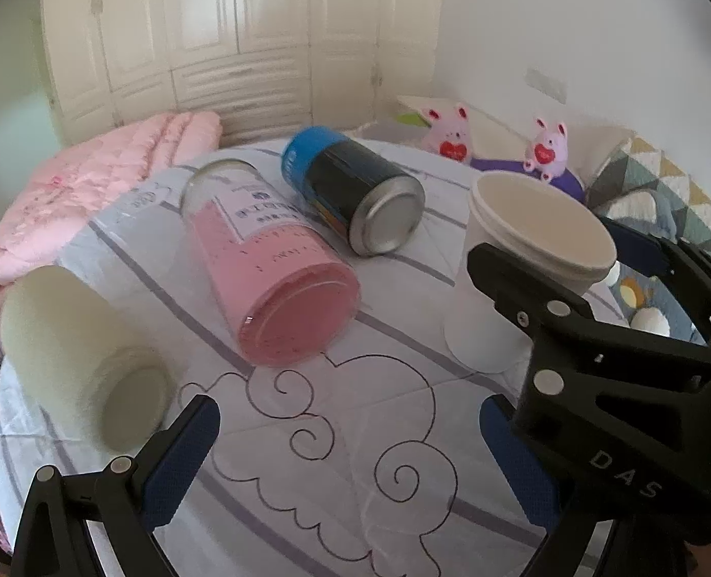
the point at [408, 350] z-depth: 6.9 inches
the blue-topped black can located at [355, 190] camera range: 7.6 inches
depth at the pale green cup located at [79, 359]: 3.7 inches
